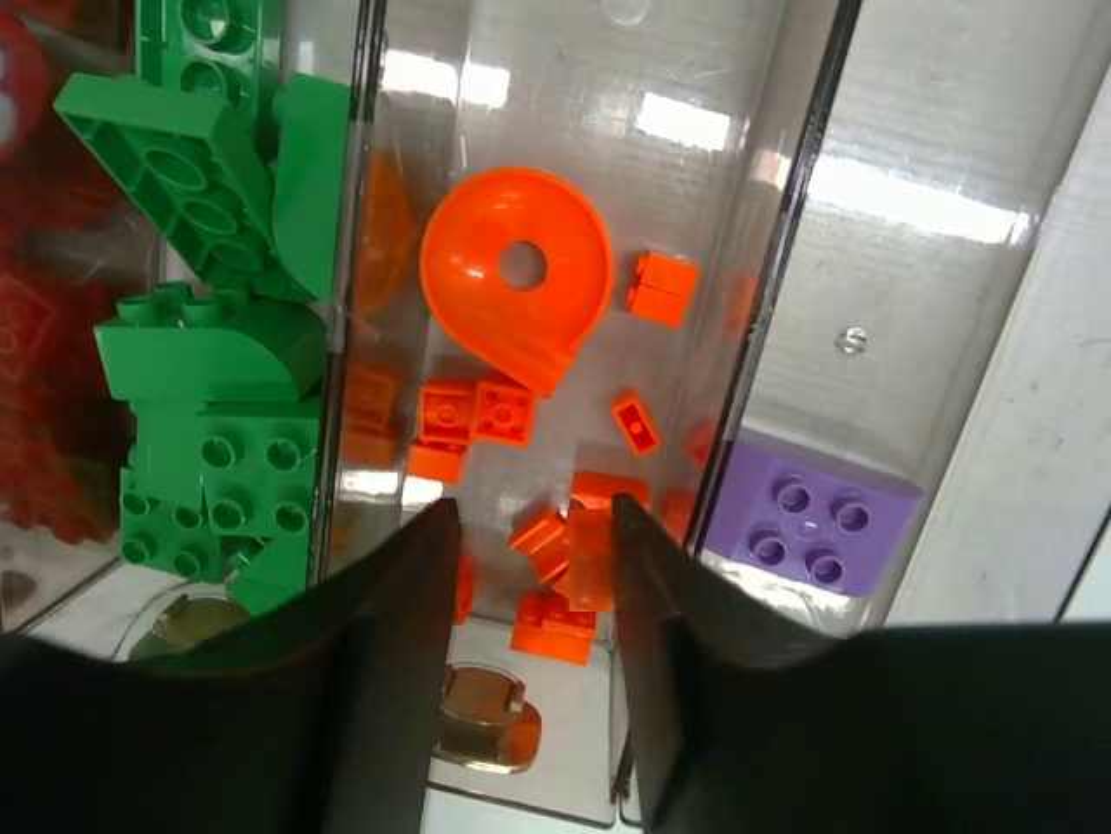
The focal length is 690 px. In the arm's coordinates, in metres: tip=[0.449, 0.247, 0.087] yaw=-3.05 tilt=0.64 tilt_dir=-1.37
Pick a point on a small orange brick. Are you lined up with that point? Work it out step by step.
Small orange brick: pixel (631, 412)
Going straight down, the gripper lands at: (556, 445)
Gap right in the image ≈ 0.021 m
Gap up in the image ≈ 0.011 m
Image right, in the arm's axes = (cos(yaw), sin(yaw)) = (cos(-3.05), sin(-3.05)) = (-0.996, -0.091)
Image up, in the arm's axes = (-sin(yaw), cos(yaw)) = (0.091, -0.996)
Move = gap right · image right + gap up · image up = 0.021 · (-0.996, -0.091) + 0.011 · (0.091, -0.996) = (-0.020, -0.013) m
Target = tip + move = (0.449, 0.247) + (-0.020, -0.013) = (0.429, 0.234) m
Distance to move = √((-0.020)² + (-0.013)²) = 0.024 m
Lined up (within 0.02 m)? 0.024 ≥ 0.02, so no
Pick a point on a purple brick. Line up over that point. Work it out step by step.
Purple brick: pixel (820, 520)
Going straight down, the gripper lands at: (556, 445)
Gap right in the image ≈ 0.070 m
Gap up in the image ≈ -0.014 m
Image right, in the arm's axes = (cos(yaw), sin(yaw)) = (cos(-3.05), sin(-3.05)) = (-0.996, -0.091)
Image up, in the arm's axes = (-sin(yaw), cos(yaw)) = (0.091, -0.996)
Move = gap right · image right + gap up · image up = 0.070 · (-0.996, -0.091) + (-0.014) · (0.091, -0.996) = (-0.071, 0.008) m
Target = tip + move = (0.449, 0.247) + (-0.071, 0.008) = (0.378, 0.255) m
Distance to move = √((-0.071)² + 0.008²) = 0.071 m
Lined up before the move (within 0.02 m)? 0.071 ≥ 0.02, so no
